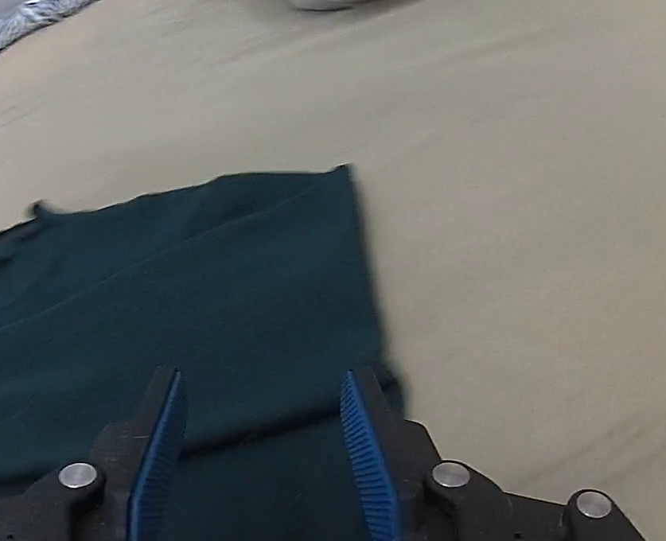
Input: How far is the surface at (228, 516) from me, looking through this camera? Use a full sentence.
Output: From where the picture was taken, the surface at (228, 516) is about 16.6 cm away.
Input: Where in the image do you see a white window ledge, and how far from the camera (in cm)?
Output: I can't tell, because I don't see any white window ledge.
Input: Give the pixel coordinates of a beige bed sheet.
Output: (633, 223)
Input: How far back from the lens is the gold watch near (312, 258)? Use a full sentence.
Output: I can't find the gold watch in this picture.
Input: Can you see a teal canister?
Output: Nope.
